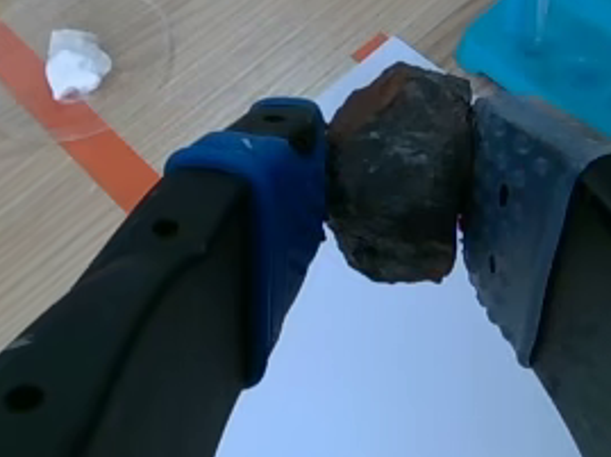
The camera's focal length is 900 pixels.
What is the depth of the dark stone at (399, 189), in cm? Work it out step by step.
Actual size ≈ 3.6 cm
Edges: (399, 64), (399, 280)
Apparent size = 280 - 64 = 216 px
Depth = focal length * actual size / apparent size = 900 * 3.6 / 216 = 15.0 cm
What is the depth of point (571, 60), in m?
0.354
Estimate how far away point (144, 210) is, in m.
0.108
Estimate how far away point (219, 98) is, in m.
0.374
